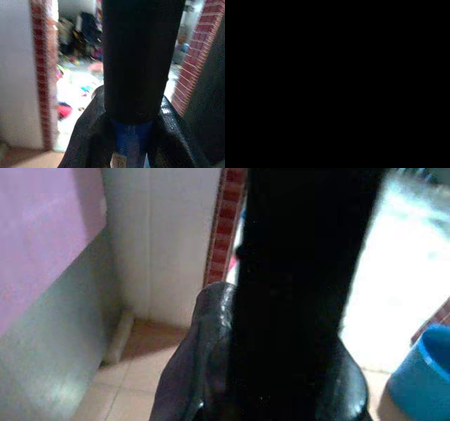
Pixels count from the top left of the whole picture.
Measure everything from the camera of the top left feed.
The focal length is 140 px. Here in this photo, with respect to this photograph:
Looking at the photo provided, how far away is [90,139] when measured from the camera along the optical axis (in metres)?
0.056

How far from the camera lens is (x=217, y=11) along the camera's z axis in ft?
2.477

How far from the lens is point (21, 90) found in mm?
855

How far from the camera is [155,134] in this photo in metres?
0.063

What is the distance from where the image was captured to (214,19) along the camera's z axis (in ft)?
2.515

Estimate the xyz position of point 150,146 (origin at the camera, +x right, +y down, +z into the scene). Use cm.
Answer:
(1.8, 3.1, 6.8)

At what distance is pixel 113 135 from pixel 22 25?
2.769ft

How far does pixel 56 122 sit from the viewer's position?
3.485 feet

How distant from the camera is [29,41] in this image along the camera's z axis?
0.744 m

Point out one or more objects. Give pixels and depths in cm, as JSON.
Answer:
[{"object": "blue broom handle", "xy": [131, 142], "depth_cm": 6.5}]

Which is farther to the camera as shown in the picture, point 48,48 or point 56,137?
point 56,137

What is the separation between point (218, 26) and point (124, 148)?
0.927 meters

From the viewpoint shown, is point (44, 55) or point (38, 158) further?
point (38, 158)

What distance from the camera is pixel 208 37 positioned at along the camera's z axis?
790 millimetres

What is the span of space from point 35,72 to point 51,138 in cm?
47.9

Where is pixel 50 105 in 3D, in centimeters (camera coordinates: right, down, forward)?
(-39.5, 14.5, 89.3)

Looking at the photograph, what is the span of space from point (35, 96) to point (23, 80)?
11.2 centimetres
